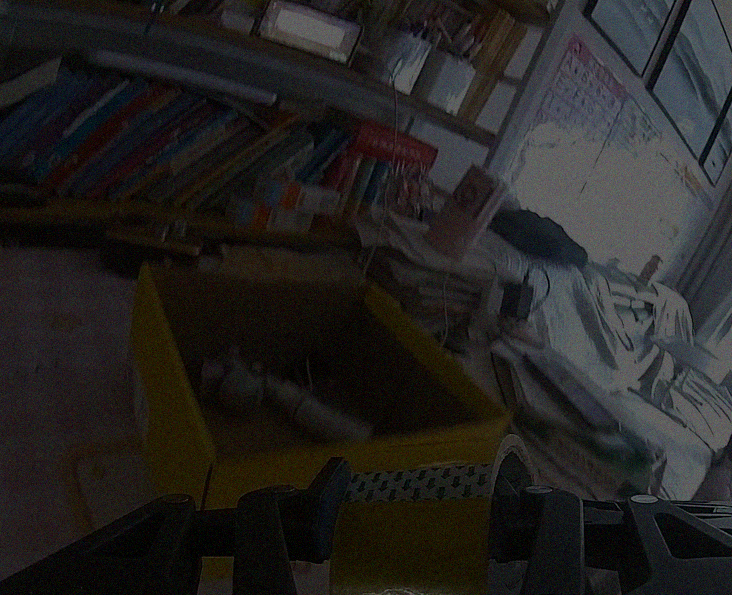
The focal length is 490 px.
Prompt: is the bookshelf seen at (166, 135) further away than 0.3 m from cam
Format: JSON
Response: {"value": true}

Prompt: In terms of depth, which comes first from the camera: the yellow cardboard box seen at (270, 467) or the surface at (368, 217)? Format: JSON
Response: {"value": "yellow cardboard box seen at (270, 467)"}

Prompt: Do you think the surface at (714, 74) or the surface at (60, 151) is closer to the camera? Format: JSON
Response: {"value": "surface at (60, 151)"}

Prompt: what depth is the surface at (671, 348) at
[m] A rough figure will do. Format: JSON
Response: {"value_m": 2.03}

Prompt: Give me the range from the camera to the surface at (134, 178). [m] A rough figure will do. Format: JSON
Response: {"value_m": 0.68}

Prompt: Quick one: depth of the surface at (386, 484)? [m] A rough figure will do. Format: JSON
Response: {"value_m": 0.11}

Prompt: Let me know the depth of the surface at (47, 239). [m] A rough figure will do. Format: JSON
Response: {"value_m": 0.57}

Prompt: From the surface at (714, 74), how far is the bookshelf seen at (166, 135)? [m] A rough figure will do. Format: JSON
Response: {"value_m": 2.66}

